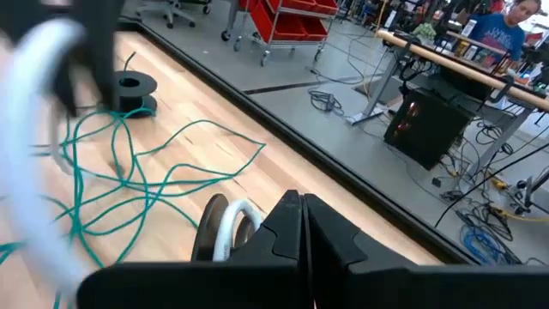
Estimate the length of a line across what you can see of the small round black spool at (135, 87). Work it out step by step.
Real span: about 6.4 cm
Edge pixels: (135, 71), (135, 118)
Span in the image = 118 - 71 = 47 px
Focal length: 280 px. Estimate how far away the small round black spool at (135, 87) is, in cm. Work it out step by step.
Distance = focal length * real span / span in the image = 280 * 6.4 / 47 = 38.1 cm
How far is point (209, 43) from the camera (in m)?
3.074
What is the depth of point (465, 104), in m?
2.006
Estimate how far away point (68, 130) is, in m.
0.309
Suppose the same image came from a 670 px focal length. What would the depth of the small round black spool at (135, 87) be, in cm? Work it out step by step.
Distance = focal length * real span / span in the image = 670 * 6.4 / 47 = 91.2 cm
